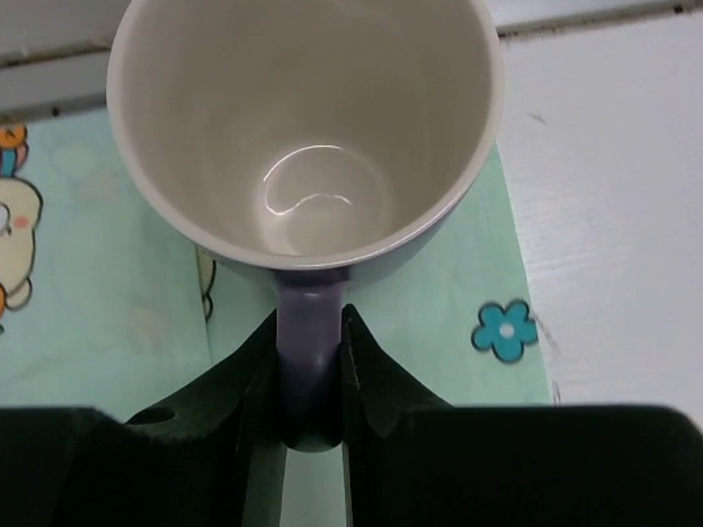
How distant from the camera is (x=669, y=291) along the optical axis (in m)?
0.209

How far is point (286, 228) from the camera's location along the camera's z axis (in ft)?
0.575

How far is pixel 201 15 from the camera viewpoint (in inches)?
4.76

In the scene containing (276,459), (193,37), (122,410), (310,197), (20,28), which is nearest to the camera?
(276,459)

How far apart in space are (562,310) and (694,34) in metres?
0.136

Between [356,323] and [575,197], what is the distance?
13.3 cm

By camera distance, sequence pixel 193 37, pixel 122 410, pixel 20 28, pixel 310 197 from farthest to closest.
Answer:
pixel 20 28 > pixel 122 410 > pixel 310 197 > pixel 193 37

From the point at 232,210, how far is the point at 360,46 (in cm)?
6.2

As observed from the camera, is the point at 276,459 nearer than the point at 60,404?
Yes

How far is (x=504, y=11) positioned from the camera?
229 millimetres

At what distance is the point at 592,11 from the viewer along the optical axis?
0.757 feet

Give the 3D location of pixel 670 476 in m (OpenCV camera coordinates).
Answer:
(0.019, 0.013, 0.032)

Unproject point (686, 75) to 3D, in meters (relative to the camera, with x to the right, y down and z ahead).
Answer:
(0.144, -0.081, 0.222)

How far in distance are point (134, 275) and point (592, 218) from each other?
186 mm

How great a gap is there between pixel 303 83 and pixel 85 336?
13.2cm

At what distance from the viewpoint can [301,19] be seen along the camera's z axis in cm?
13.2

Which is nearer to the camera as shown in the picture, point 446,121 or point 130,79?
point 130,79

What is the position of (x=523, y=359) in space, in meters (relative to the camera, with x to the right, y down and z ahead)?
(0.067, 0.037, 0.203)

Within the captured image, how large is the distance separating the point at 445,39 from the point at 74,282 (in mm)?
169

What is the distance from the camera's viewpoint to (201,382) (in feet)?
0.298

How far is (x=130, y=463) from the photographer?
4.0 centimetres

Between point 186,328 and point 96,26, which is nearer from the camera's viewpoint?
point 186,328

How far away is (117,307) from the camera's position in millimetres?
203
